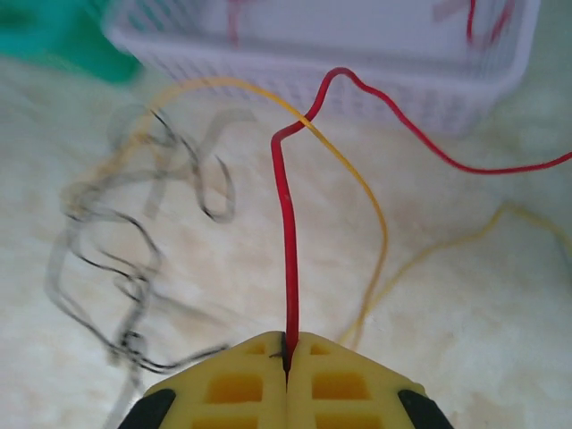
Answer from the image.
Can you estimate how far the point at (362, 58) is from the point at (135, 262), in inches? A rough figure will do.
10 inches
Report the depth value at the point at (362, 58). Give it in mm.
278 millimeters
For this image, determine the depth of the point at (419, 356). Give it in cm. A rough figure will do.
22 centimeters
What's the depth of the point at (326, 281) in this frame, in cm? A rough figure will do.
25 centimeters
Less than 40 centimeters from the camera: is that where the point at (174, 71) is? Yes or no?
yes
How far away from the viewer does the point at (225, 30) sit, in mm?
312 millimeters
